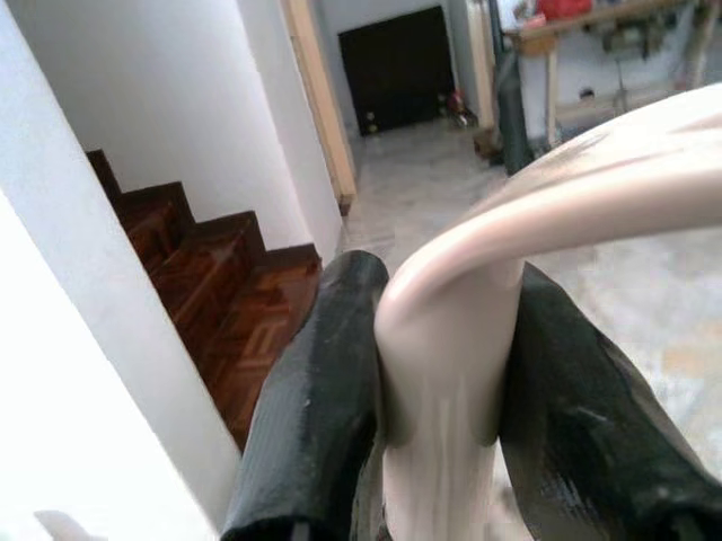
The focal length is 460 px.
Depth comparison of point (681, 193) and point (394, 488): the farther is point (394, 488).
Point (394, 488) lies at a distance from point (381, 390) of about 2.7 cm.
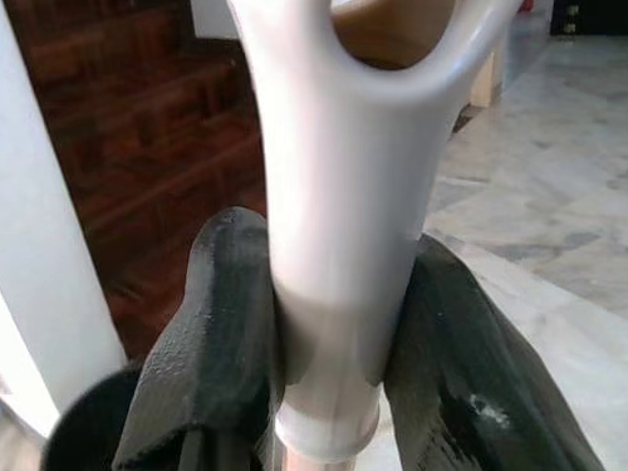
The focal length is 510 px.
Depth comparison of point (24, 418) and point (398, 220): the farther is point (24, 418).
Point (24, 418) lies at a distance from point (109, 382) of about 33.4 cm.
